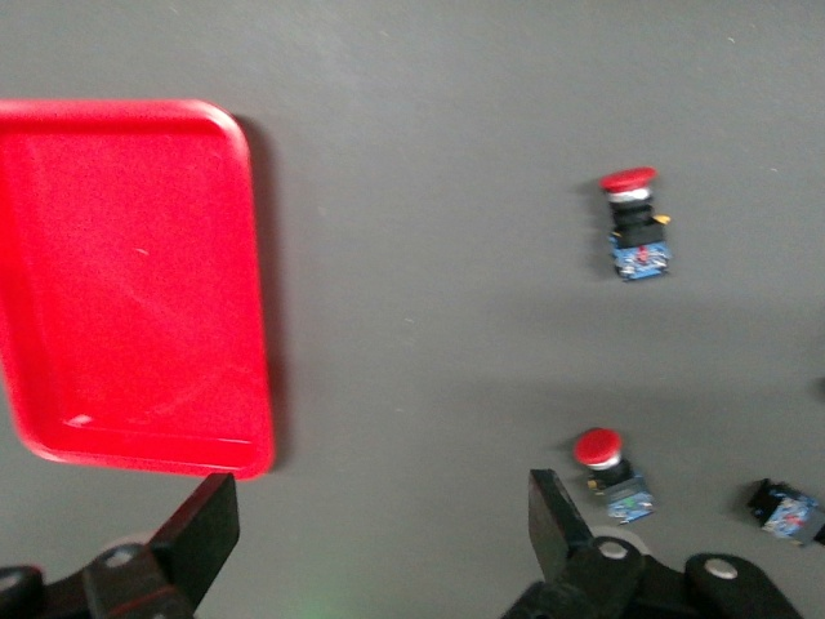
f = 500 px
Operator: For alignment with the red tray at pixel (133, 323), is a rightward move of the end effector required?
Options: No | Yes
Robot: No
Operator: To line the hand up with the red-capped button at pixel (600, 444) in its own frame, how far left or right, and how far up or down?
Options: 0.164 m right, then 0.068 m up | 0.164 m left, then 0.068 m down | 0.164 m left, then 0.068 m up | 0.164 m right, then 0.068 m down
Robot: 0.164 m right, then 0.068 m down
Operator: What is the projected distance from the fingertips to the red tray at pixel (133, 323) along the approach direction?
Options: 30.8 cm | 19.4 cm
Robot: 30.8 cm
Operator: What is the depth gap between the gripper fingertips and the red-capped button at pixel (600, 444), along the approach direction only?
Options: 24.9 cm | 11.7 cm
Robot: 24.9 cm
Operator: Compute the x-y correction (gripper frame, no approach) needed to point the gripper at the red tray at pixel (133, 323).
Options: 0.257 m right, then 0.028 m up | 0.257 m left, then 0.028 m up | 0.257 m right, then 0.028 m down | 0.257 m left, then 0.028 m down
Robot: 0.257 m left, then 0.028 m up
